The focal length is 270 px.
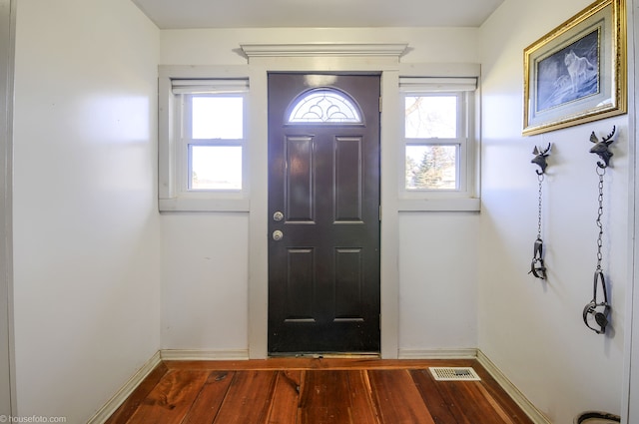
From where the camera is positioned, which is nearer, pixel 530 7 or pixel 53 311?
pixel 53 311

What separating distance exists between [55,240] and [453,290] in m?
2.31

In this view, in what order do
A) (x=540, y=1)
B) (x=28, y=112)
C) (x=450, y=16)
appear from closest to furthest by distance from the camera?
(x=28, y=112), (x=540, y=1), (x=450, y=16)

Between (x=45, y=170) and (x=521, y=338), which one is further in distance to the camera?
(x=521, y=338)

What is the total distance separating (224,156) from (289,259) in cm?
91

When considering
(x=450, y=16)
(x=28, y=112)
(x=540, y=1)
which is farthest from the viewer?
(x=450, y=16)

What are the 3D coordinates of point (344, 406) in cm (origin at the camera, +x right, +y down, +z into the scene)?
(14, 108, 152)

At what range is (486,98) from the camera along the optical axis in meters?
1.89

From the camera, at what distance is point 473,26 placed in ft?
6.37

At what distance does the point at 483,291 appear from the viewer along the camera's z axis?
75.8 inches

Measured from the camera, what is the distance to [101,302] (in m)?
1.44

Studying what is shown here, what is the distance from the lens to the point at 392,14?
1804 mm

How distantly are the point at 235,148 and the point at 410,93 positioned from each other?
4.48ft

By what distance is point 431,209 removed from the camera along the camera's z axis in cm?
197

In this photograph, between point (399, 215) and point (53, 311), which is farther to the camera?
point (399, 215)

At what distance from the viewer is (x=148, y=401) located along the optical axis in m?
1.57

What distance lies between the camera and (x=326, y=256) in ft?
6.52

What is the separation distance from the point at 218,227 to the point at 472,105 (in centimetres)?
207

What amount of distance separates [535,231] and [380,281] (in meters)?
0.96

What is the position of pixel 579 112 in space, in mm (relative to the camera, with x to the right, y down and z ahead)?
(1135, -436, 1197)

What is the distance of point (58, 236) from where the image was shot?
3.92ft

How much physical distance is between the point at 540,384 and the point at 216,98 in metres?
2.68

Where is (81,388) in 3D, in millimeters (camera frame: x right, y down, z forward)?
(-1147, 851, 1321)
